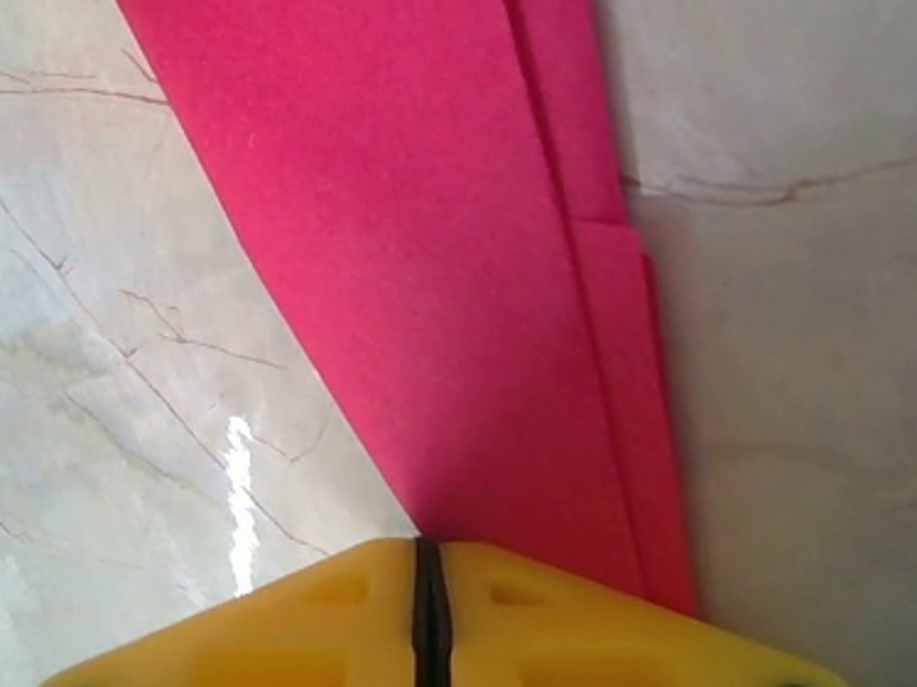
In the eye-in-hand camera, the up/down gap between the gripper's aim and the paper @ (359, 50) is 52 mm up.
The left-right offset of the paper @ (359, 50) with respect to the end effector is 6 mm left.
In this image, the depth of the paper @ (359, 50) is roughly 74 mm.
